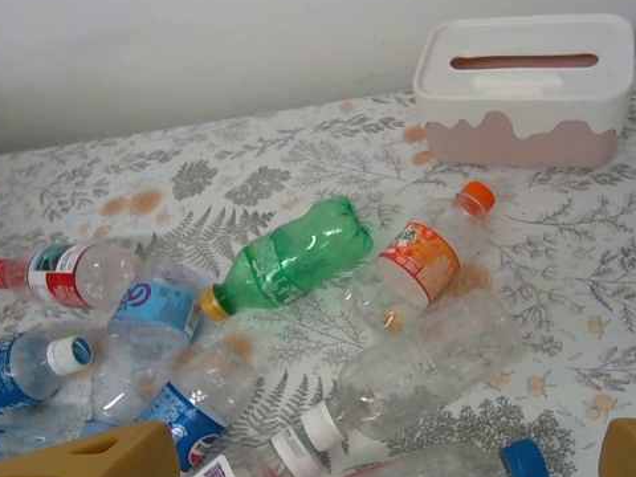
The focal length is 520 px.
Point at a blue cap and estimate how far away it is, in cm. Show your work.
Position in the image: (524, 461)
Edge pixels: (507, 473), (543, 459)
Size in pixels = sqrt((543 - 507)^2 + (473 - 459)^2) = 39 px
True size: about 2.3 cm
Depth = focal length * true size / size in pixels = 520 * 2.3 / 39 = 30.7 cm
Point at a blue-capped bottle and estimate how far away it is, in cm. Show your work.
Position in the image: (8, 372)
Edge pixels: (16, 334), (34, 404)
Size in pixels = sqrt((34 - 16)^2 + (404 - 334)^2) = 72 px
True size: about 6.2 cm
Depth = focal length * true size / size in pixels = 520 * 6.2 / 72 = 44.8 cm
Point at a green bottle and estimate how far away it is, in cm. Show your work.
Position in the image: (288, 263)
Edge pixels: (204, 313), (358, 219)
Size in pixels = sqrt((358 - 204)^2 + (313 - 219)^2) = 180 px
True size: about 15.8 cm
Depth = focal length * true size / size in pixels = 520 * 15.8 / 180 = 45.6 cm
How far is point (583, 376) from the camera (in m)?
0.382
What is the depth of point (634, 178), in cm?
47.8
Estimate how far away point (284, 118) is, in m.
0.636
